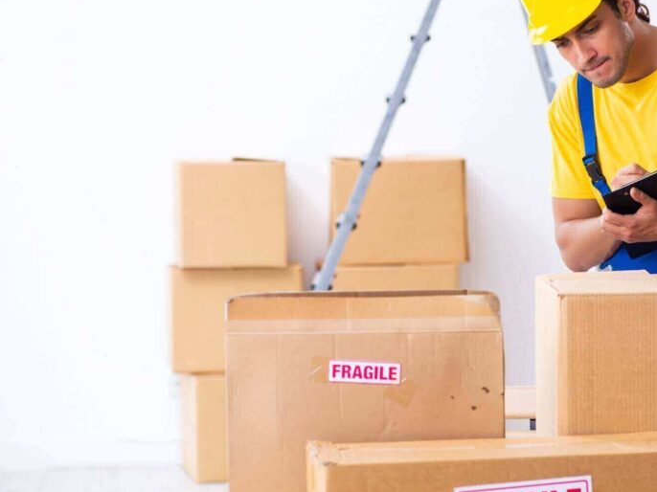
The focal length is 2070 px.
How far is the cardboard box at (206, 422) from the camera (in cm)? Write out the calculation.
Opposite edges: (202, 374), (205, 483)
True size ≈ 39.6 cm
Size in pixels = √((205 − 202)² + (483 − 374)²) = 109 px
Distance from the camera = focal length × true size ÷ size in pixels = 2070 × 39.6 ÷ 109 = 752.0 cm
